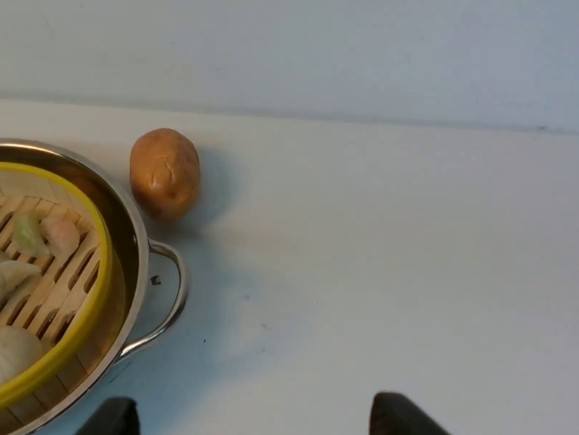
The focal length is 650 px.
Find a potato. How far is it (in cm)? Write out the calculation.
Position in the image: (163, 156)
Edges: (165, 128), (165, 222)
Size in pixels = 222 - 128 = 94 px
Real size ≈ 8.2 cm
Depth = focal length * real size / size in pixels = 650 * 8.2 / 94 = 56.7 cm
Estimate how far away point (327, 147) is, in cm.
62.6
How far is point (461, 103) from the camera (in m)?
0.608
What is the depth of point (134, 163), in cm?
55.8
